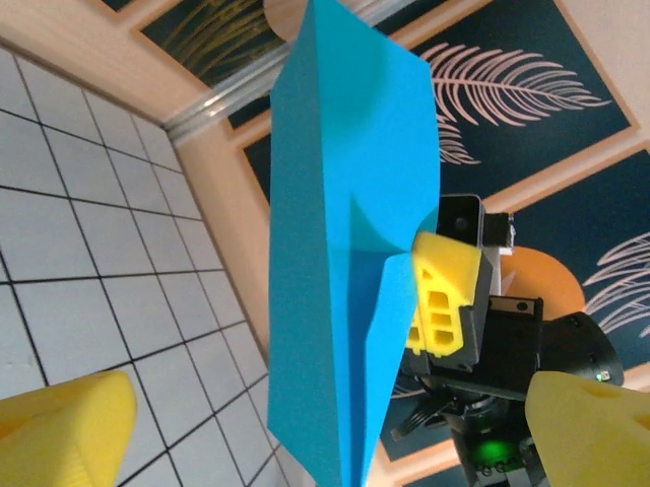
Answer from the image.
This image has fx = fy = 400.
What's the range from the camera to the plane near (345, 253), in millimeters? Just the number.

147

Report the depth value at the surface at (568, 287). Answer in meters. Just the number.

0.645

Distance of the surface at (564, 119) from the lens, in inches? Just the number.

25.9

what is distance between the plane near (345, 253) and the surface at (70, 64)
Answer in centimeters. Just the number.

61.9

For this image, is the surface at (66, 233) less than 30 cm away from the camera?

No.

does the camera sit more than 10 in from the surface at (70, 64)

Yes.

